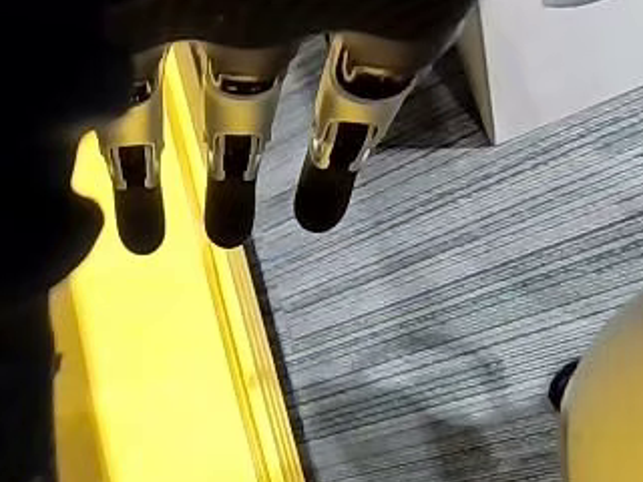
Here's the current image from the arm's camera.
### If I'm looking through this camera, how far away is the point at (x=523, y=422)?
Approximately 52.9 centimeters.

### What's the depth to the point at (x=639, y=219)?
Approximately 55.1 centimeters.

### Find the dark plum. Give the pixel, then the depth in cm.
Not found.

